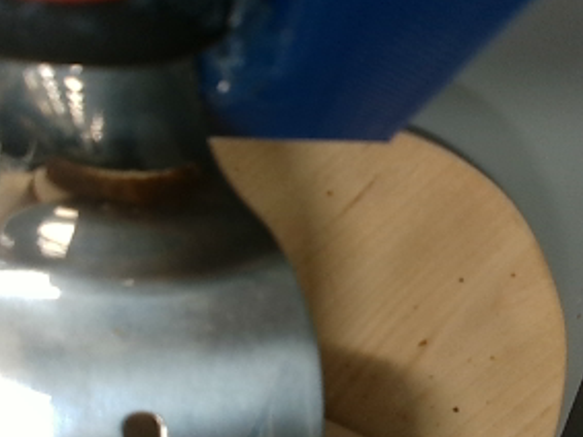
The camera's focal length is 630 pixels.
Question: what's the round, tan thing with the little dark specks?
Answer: a wooden board

Question: Which one is less deep in the scene, the surface at (x=310, y=289) or the surface at (x=99, y=367)?
Answer: the surface at (x=99, y=367)

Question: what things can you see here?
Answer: a shiny curved metal object, a blue thing, a round wooden board and a grey surface.

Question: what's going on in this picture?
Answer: it's a close-up of a shiny metal object and part of something blue over a round, light wooden board with small dark specks, on a grey surface.

Question: How much is the distance from the surface at (x=551, y=62) to the point at (x=439, y=287) (millimeters)?
Answer: approx. 58 mm

Question: what is distance of the surface at (x=563, y=283) to the camera
Answer in millimeters.
Answer: approx. 145 mm

